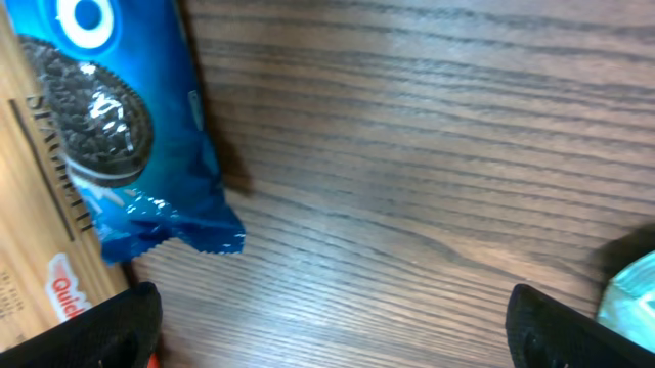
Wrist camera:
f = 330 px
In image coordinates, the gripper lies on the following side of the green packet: left.
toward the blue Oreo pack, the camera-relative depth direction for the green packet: closer
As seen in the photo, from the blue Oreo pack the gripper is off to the right.
